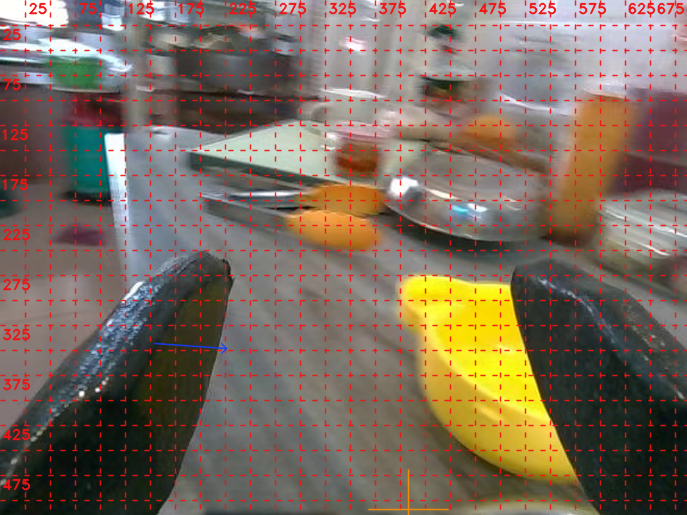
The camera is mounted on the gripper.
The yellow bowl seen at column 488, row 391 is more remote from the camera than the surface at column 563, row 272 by 0.084 m.
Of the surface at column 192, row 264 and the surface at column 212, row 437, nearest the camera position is the surface at column 192, row 264.
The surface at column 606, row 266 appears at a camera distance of 0.433 m.
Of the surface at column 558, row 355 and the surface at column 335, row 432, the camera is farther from the surface at column 335, row 432.
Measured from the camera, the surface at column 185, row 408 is 0.075 m away.
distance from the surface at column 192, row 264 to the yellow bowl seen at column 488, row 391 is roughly 0.131 m
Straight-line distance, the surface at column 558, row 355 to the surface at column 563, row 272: 0.017 m.
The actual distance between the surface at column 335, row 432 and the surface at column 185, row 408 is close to 0.152 m.
